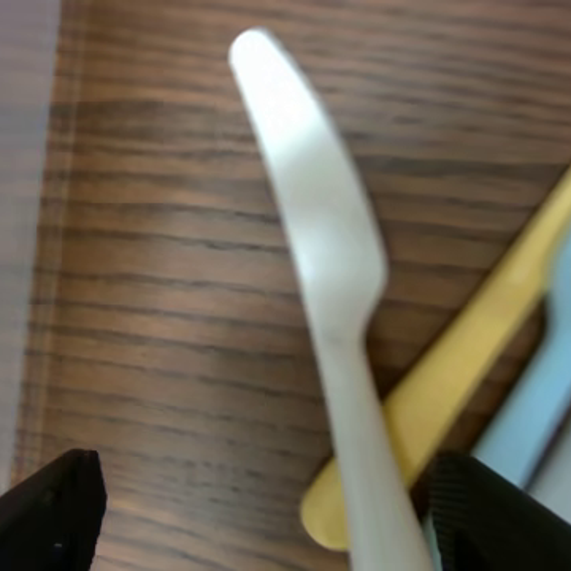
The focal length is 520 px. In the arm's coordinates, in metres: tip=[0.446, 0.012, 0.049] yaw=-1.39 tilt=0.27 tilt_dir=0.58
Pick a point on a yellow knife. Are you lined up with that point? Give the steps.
Yellow knife: pixel (429, 398)
Going straight down, the gripper lands at: (280, 373)
Error right in the picture ~ 0.040 m
Error up in the picture ~ -0.004 m
Picture right, in the arm's axes = (cos(yaw), sin(yaw)) = (cos(-1.39), sin(-1.39)) = (0.180, -0.984)
Picture up, in the arm's axes = (-sin(yaw), cos(yaw)) = (0.984, 0.180)
Move = error right * picture right + error up * picture up = 0.040 * (0.180, -0.984) + (-0.004) * (0.984, 0.180) = (0.003, -0.040) m
New position = tip + move = (0.446, 0.012) + (0.003, -0.040) = (0.449, -0.028) m
Distance to move = sqrt(0.003**2 + (-0.040)**2) = 0.040 m
Lined up (within 0.02 m)? 0.040 >= 0.02, so no
